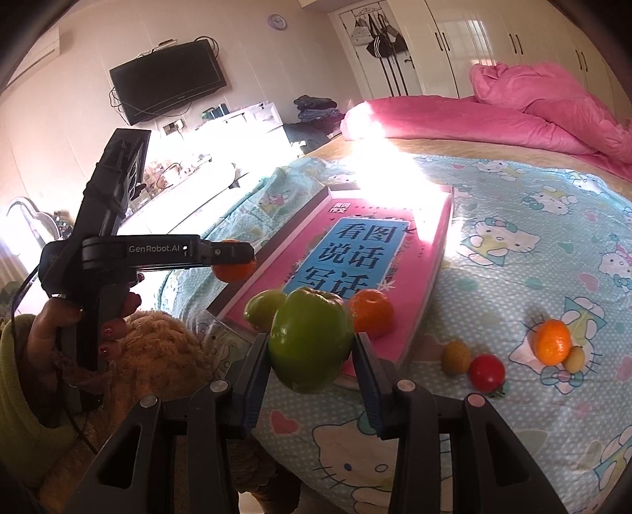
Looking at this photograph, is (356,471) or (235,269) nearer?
(356,471)

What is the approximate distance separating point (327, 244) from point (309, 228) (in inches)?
2.39

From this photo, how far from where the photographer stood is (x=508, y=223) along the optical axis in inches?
9.64

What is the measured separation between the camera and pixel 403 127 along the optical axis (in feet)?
2.12

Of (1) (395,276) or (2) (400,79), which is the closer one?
(1) (395,276)

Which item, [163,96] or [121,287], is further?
[163,96]

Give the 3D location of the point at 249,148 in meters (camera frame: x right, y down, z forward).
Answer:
(-0.401, -0.810, 1.340)

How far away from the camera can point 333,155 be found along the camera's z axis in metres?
0.71

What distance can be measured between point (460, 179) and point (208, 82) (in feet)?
5.66

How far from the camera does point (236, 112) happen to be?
119.8cm

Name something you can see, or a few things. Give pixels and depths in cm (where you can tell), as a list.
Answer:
- red tomato (486, 373): 13.3 cm
- pink duvet (533, 115)
- small orange (552, 342)
- small brown fruit (455, 358): 15.4 cm
- green apple (312, 340): 9.6 cm

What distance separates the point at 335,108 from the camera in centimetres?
192.1

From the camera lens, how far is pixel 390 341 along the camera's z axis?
0.19 m

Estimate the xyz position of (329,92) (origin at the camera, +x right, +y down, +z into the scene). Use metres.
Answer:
(0.185, -2.107, 2.186)

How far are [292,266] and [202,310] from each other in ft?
0.47

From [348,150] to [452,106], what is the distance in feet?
1.38

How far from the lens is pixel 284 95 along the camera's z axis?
176.9cm

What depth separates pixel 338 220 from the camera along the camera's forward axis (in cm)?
36.8
